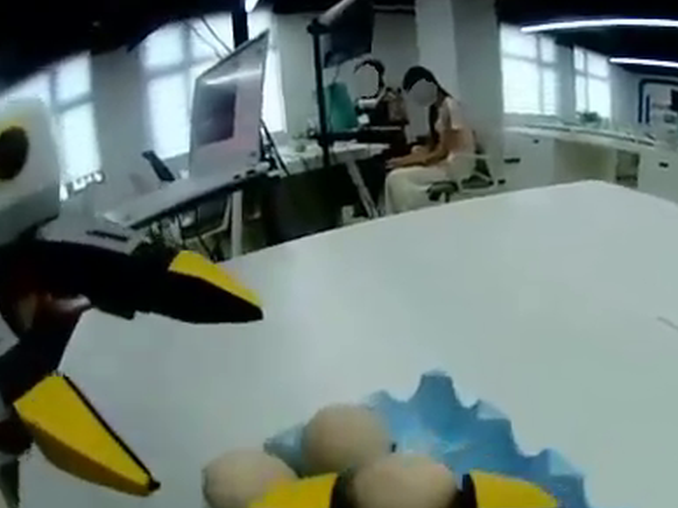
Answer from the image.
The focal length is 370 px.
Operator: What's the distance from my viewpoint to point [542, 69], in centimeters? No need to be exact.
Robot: I'd estimate 456 centimeters.
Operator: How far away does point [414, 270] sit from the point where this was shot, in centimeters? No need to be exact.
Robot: Somewhere near 41 centimeters.
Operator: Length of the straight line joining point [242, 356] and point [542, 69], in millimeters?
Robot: I'd say 6079 millimeters.
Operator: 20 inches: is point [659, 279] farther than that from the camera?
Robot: no
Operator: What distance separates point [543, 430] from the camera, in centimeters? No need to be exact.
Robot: I'd estimate 17 centimeters.
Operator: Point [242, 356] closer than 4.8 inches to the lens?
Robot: no
